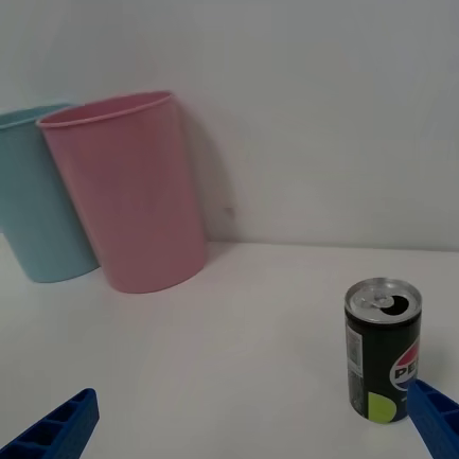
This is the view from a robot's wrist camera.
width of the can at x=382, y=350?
Roughly 4.9 centimeters
